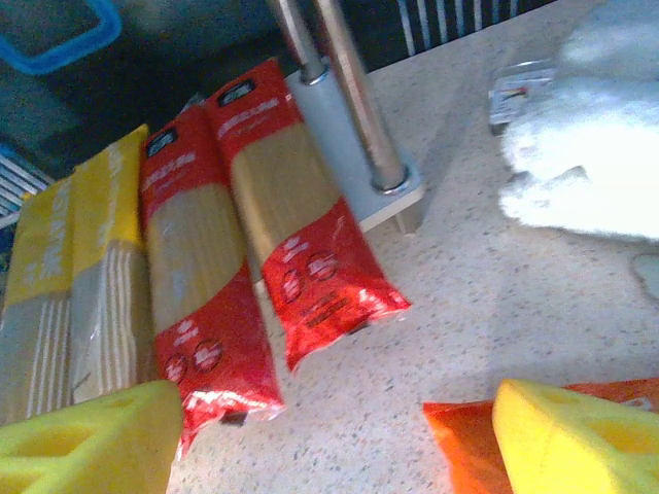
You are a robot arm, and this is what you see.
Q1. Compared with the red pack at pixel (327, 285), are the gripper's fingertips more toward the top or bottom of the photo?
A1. bottom

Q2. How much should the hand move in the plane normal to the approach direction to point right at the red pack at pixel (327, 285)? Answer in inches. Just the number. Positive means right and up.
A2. -0.2, -2.0

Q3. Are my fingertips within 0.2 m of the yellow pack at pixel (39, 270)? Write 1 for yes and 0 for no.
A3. 0

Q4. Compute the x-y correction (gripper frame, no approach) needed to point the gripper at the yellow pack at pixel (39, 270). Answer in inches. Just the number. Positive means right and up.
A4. -10.1, -3.8

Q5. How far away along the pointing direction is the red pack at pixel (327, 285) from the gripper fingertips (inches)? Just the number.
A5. 5.4

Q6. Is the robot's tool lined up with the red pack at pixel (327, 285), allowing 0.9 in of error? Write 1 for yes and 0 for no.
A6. 0

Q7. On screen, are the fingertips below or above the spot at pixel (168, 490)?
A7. above

